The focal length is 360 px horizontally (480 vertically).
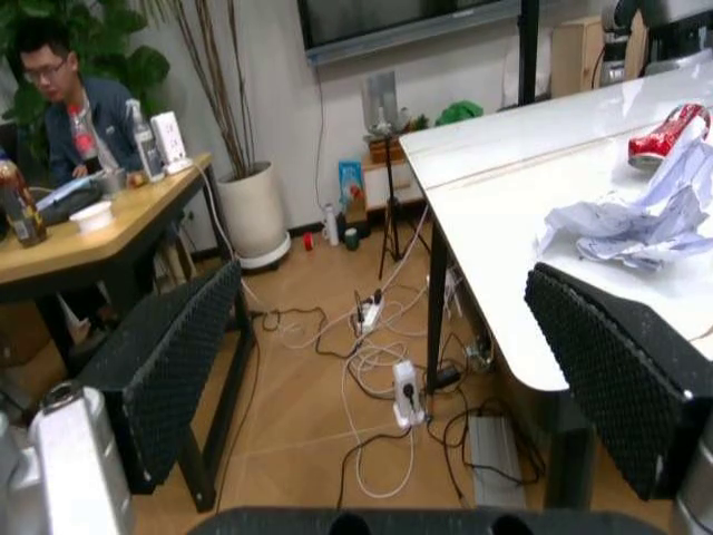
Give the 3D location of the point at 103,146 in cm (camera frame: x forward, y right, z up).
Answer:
(149.2, -106.0, 37.8)

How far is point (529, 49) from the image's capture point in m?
1.699

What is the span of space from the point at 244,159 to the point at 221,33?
593 mm

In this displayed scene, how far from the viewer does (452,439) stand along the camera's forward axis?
1199 mm

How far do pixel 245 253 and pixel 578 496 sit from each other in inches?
85.72

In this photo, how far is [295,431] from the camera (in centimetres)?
135.2

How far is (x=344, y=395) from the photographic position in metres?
1.441

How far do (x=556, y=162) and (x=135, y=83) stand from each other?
7.757 feet

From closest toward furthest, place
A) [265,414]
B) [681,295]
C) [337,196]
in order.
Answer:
[681,295] < [265,414] < [337,196]

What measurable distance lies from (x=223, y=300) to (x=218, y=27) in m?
2.545

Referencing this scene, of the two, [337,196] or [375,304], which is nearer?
[375,304]

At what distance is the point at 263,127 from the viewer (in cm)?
250.6

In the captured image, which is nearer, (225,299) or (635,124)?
(225,299)

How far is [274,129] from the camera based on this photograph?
8.250ft

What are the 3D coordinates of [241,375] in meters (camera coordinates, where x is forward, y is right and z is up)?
(1.573, -0.503, -0.353)

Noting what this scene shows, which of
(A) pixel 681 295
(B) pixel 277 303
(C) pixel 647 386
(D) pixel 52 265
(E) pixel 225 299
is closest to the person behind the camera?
(C) pixel 647 386

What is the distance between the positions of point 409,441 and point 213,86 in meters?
1.814

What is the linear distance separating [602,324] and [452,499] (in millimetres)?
1113

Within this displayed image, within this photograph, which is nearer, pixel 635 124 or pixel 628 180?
pixel 628 180

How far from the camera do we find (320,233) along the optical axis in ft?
8.900

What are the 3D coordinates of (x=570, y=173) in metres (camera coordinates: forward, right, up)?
(0.533, 0.318, 0.104)

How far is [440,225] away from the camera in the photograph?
0.499m

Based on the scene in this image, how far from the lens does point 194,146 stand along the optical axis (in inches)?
99.82
